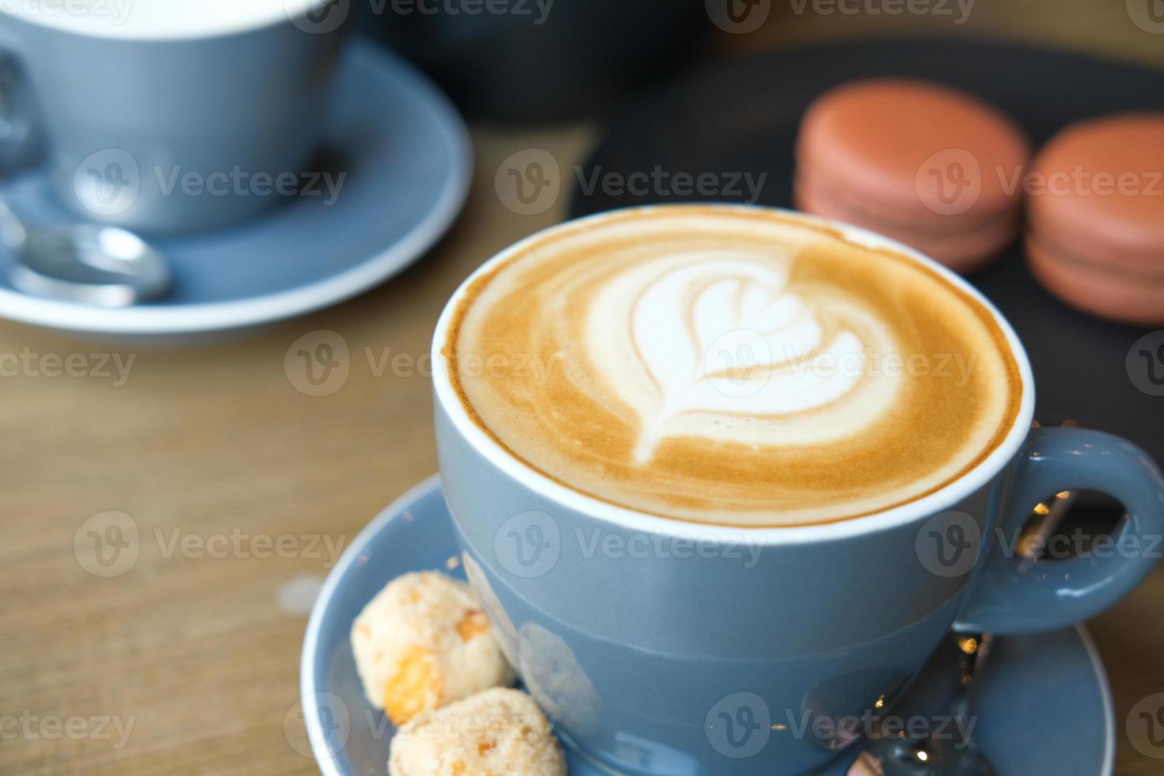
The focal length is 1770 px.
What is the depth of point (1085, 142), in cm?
40.3
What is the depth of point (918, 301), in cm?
27.6
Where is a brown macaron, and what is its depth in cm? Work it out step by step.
Pixel: (914, 168)
Edge pixels: (802, 131), (1018, 200)
Apparent size = √((1018 - 802)² + (200 - 131)²) = 227 px
True size ≈ 5.2 cm
Distance from the camera = focal length · true size / apparent size = 1770 · 5.2 / 227 = 40.5 cm
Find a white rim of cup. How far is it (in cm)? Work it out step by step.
Pixel: (711, 528)
Edge pixels: (436, 398), (1028, 426)
Apparent size = √((1028 - 436)² + (426 - 398)²) = 593 px
True size ≈ 8.0 cm
Distance from the camera = focal length · true size / apparent size = 1770 · 8.0 / 593 = 23.9 cm
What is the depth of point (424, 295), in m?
0.380
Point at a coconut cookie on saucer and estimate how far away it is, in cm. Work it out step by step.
Pixel: (426, 646)
Edge pixels: (351, 646), (498, 646)
Apparent size = 498 - 351 = 147 px
True size ≈ 2.3 cm
Distance from the camera = focal length · true size / apparent size = 1770 · 2.3 / 147 = 27.7 cm
